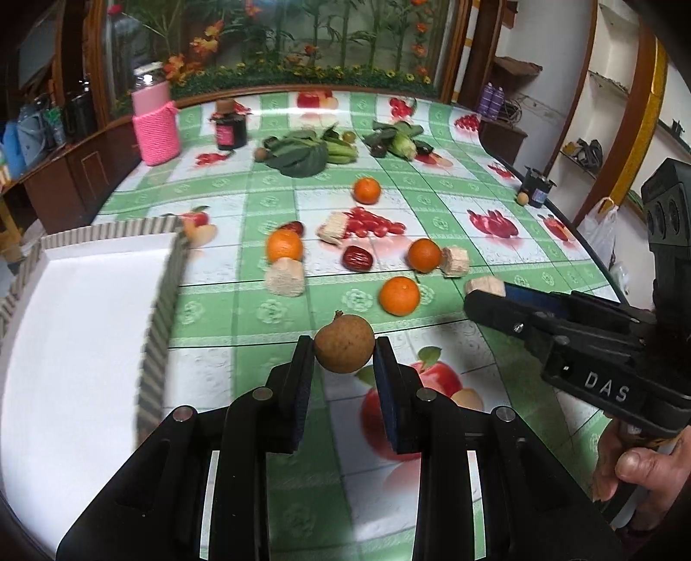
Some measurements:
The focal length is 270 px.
Tell me the distance from the camera to point <429, 351>.
The image puts point <429, 351> at a depth of 7.4 in.
Okay, how far behind point <416, 411> does point <203, 341> sit?
The distance from the camera to point <203, 341> exceeds that to point <416, 411> by 3.9 in.
point <217, 206> vs point <346, 410>, which is further away
Seen from the camera, of point <217, 206> and point <346, 410> the further one is point <217, 206>.
What distance is point <355, 318> from the camera at?
The z-distance from the camera to point <355, 318> is 4.6 in.
What's the camera depth reading for point <445, 345>?
The depth at point <445, 345> is 7.5 in.
Point <355, 318> to point <416, 411>, how far?
Measured in 3D, the distance from point <355, 318> to point <416, 411> is 2.1 in.
how far apart point <445, 345> and point <346, 410>
Taking depth into account, point <445, 345> and point <346, 410> are 3.6 in apart.
I'd like to know the distance between point <203, 341> and point <217, 206>.
Point <203, 341> and point <217, 206> sit about 6.9 in from each other.
